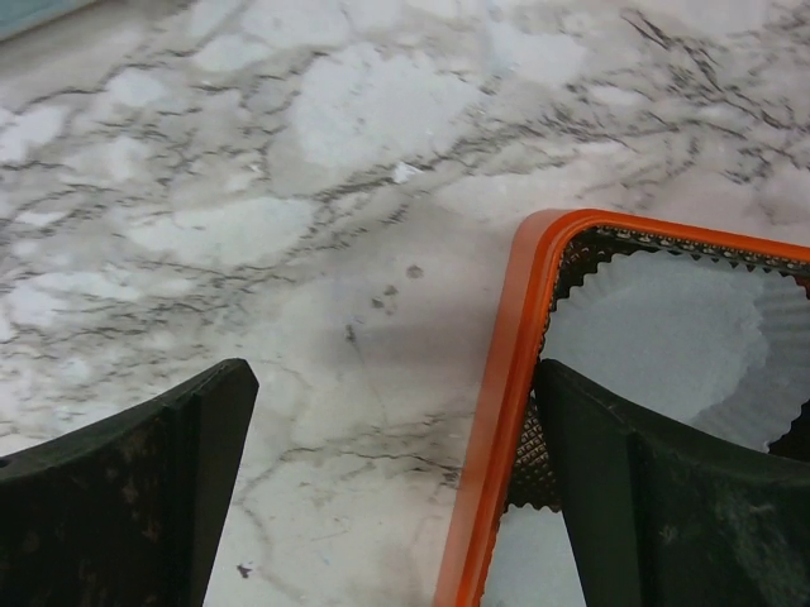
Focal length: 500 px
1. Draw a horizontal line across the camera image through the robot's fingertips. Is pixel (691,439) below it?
yes
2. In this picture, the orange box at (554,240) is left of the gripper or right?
right
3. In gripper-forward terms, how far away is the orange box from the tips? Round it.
approximately 1in
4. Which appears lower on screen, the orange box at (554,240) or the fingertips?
the fingertips
